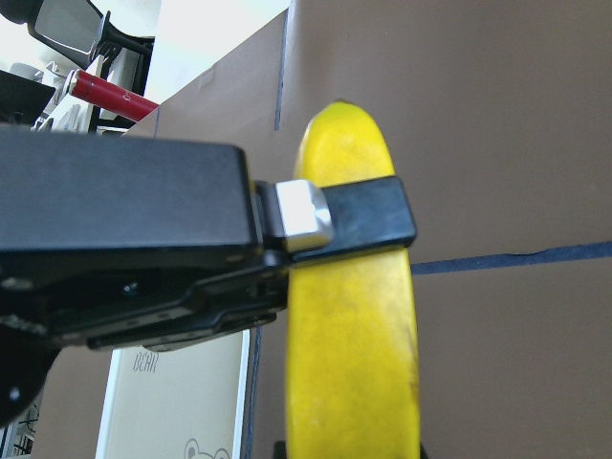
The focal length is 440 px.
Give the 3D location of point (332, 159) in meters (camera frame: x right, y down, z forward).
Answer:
(0.007, -0.019, 0.123)

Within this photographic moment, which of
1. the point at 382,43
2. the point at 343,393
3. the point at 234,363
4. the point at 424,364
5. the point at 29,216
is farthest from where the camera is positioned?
the point at 234,363

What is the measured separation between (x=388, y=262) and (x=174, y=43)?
1272 millimetres

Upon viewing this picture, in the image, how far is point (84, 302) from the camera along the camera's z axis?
0.371 feet

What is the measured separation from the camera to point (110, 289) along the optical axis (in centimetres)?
11.2

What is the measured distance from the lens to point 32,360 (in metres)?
0.119

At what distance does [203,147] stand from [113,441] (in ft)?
2.459

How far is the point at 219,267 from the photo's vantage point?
0.342ft

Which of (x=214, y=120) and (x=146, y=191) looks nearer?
(x=146, y=191)

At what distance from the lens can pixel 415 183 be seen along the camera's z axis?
0.397 meters

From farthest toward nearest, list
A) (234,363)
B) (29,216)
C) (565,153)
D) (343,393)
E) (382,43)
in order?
(234,363), (382,43), (565,153), (343,393), (29,216)

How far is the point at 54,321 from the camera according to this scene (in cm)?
11.5

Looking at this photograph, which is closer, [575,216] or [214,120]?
[575,216]

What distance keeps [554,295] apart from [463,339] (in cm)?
7.1

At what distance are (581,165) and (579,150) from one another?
11 mm

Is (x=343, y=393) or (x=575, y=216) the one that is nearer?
(x=343, y=393)

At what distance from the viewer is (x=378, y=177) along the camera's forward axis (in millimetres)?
120

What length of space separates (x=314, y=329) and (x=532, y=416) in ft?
0.806

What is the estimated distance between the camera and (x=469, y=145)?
365 millimetres

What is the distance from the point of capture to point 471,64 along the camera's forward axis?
0.383 metres

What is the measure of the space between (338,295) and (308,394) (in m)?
0.025

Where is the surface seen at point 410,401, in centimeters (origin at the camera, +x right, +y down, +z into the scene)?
(2.4, 4.1, 10.5)

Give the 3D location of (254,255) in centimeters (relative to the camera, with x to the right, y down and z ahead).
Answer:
(-1.2, 0.6, 10.3)
